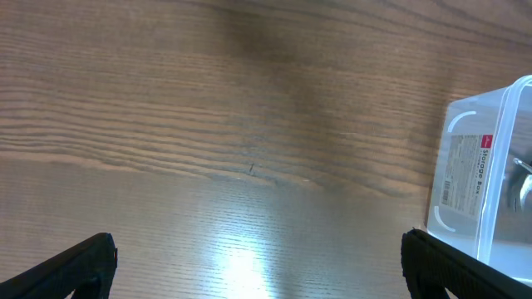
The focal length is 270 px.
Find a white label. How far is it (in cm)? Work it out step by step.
Pixel: (470, 150)
Edges: (458, 211), (473, 135)
Span in the image = √((473 - 458)² + (211 - 135)²) = 77 px
True span ≈ 7.5 cm
Distance = focal length × true span / span in the image = 270 × 7.5 / 77 = 26.3 cm
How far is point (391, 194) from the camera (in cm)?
32.4
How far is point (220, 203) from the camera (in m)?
0.321
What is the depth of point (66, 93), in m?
0.310
